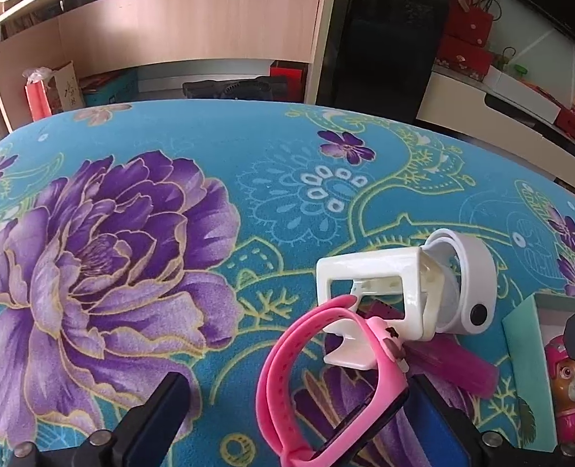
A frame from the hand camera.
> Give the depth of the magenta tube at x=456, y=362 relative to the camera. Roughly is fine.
Approximately 12 cm
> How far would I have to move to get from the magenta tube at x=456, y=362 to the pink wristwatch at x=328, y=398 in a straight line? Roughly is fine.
Approximately 7 cm
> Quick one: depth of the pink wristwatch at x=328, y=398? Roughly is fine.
Approximately 11 cm
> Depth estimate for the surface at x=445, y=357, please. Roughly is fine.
Approximately 12 cm
